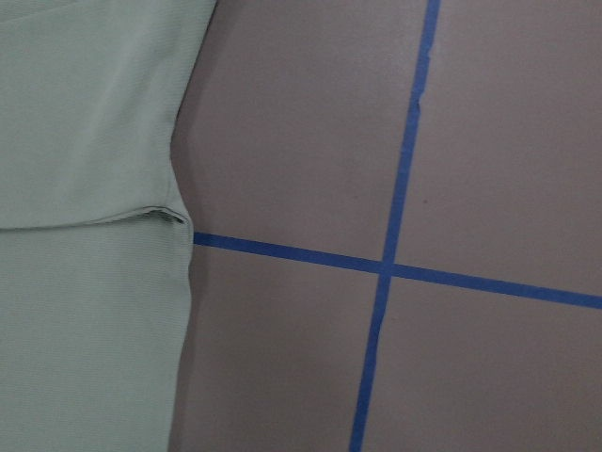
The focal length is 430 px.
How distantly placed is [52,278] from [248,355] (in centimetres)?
16.7

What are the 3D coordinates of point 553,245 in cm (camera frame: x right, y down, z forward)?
(19.7, 1.6, 34.0)

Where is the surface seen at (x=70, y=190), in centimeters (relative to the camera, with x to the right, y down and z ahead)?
(-18.3, -2.7, 34.4)

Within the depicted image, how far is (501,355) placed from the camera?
33.9 cm

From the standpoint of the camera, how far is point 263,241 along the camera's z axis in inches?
13.53

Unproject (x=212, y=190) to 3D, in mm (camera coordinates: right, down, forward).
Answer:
(-71, -27, 345)

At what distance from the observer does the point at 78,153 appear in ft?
1.132

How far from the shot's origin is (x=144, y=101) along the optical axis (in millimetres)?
346

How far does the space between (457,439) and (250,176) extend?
26.2cm

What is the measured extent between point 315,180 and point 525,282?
18.2 cm

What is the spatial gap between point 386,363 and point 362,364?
18 mm

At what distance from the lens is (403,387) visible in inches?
13.38

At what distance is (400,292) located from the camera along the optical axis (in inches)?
13.42

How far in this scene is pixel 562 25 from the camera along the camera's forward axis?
341 millimetres

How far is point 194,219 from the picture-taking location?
1.133 ft

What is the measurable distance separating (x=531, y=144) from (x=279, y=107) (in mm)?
200

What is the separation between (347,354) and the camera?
0.341 meters

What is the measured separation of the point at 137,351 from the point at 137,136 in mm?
170
